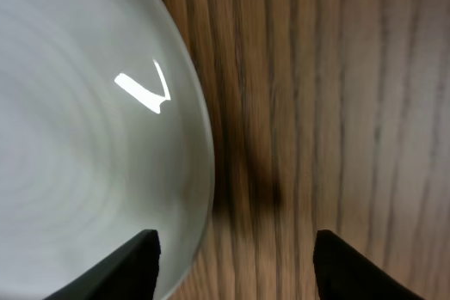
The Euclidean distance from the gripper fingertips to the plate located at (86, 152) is 6.6 centimeters.
